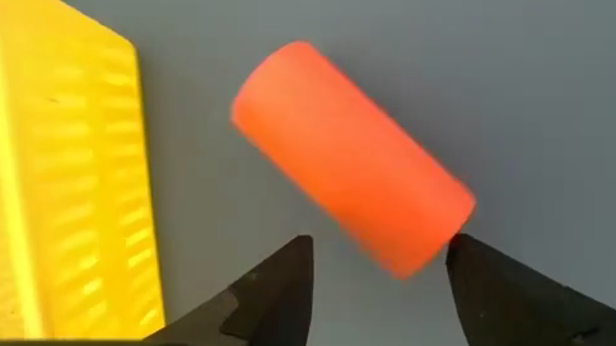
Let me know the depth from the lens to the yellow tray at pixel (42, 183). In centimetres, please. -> 10.7 cm.
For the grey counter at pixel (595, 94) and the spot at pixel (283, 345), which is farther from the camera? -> The grey counter at pixel (595, 94).
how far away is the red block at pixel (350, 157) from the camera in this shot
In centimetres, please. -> 9.6 cm.
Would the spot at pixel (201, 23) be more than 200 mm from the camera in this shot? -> No.
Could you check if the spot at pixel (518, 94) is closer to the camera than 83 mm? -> No.
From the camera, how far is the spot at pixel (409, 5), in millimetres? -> 119 mm.
